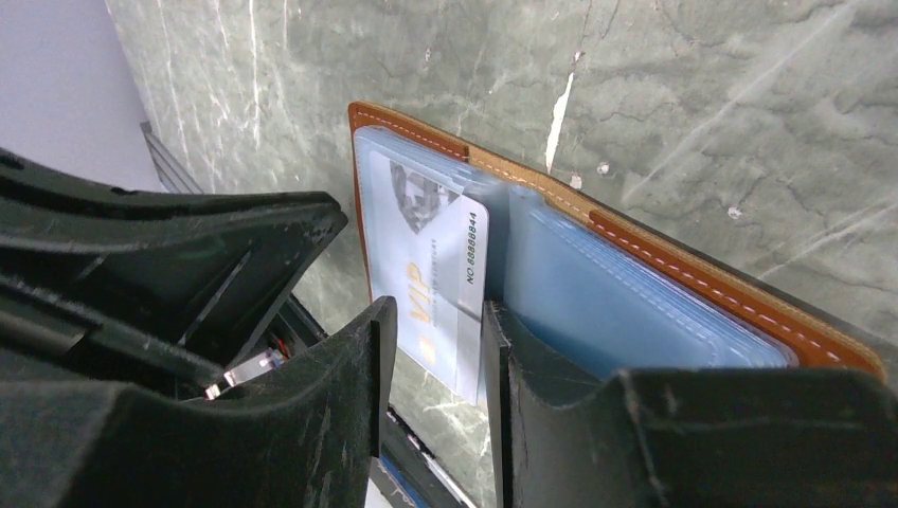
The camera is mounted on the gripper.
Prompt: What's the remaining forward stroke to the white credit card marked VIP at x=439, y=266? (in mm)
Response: That'd be 11 millimetres.

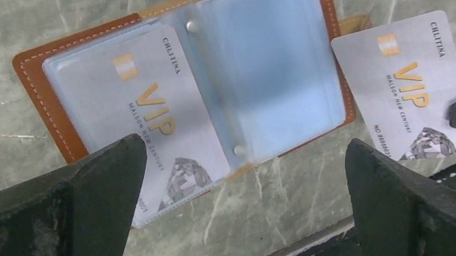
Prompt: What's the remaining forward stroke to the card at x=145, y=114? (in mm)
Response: That'd be 25 millimetres.

